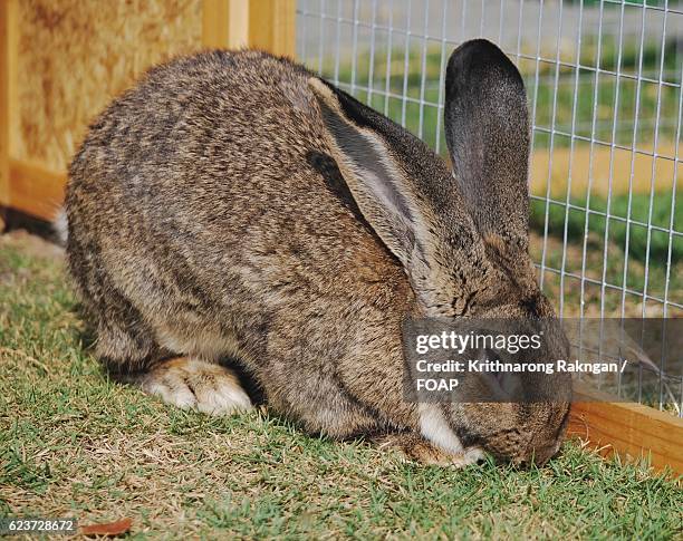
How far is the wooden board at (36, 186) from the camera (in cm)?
569.1
